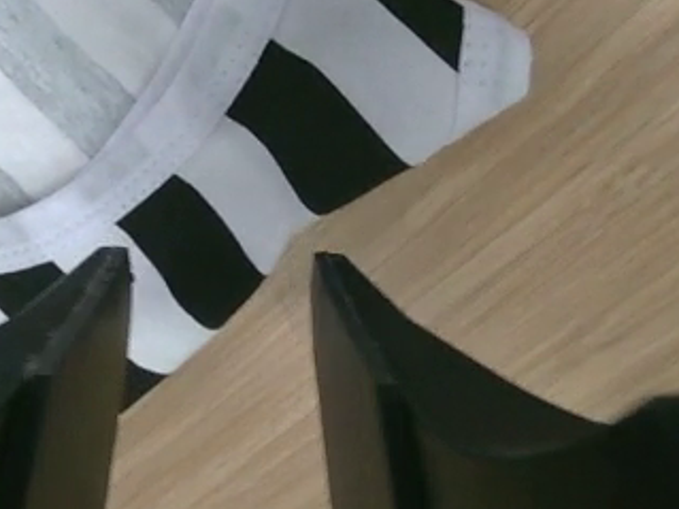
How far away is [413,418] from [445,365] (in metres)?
0.019

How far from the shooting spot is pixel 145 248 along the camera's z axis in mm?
190

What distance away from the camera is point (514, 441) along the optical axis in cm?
7.1

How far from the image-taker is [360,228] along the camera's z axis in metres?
0.182

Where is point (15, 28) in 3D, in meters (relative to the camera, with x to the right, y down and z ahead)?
(-0.071, -0.049, 0.173)

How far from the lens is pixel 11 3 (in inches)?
6.69

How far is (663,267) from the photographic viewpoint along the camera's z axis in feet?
0.574

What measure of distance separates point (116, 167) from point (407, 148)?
6.6 cm

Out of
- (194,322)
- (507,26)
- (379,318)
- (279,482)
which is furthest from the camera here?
(279,482)

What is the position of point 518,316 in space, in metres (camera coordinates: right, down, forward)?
(0.037, 0.013, 0.185)

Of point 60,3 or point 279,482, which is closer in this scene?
point 60,3

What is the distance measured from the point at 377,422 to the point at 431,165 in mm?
98

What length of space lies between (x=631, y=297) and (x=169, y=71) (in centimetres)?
10.6

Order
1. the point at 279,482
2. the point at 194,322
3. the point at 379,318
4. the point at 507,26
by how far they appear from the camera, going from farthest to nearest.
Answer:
the point at 279,482, the point at 194,322, the point at 507,26, the point at 379,318

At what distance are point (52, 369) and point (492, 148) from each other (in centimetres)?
10.8

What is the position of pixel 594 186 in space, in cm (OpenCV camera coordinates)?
(4.9, -1.4, 16.9)

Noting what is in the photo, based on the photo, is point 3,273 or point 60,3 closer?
point 60,3

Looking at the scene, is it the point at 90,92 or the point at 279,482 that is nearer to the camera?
the point at 90,92

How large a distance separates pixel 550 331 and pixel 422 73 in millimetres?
63

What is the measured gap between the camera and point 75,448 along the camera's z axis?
0.314ft

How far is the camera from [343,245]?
0.184 metres

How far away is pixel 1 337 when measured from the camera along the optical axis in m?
0.096

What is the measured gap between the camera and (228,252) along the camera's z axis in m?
0.188
